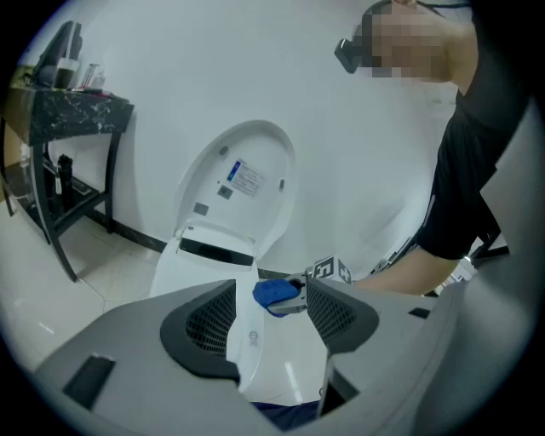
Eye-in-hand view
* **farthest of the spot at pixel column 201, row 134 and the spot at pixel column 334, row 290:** the spot at pixel column 201, row 134
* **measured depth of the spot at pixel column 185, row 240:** 42 cm
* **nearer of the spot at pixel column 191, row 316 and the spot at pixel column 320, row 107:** the spot at pixel column 191, row 316
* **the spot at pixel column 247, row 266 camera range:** 53 cm
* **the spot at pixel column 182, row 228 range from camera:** 45 cm
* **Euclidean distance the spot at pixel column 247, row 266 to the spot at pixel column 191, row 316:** 52 cm
